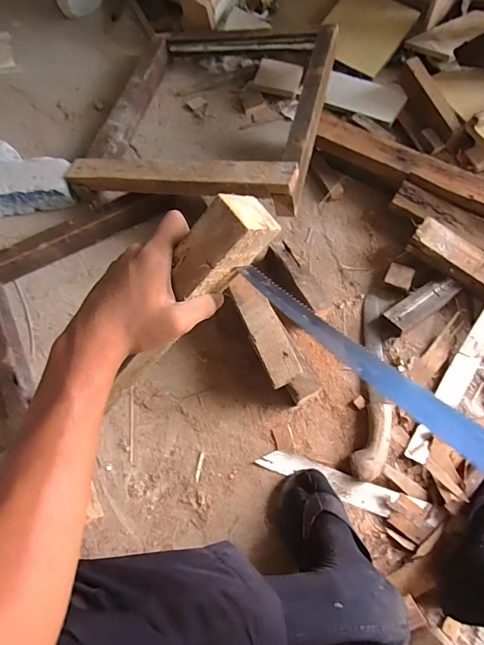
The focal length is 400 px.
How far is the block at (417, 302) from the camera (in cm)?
76.7
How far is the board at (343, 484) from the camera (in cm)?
67.2
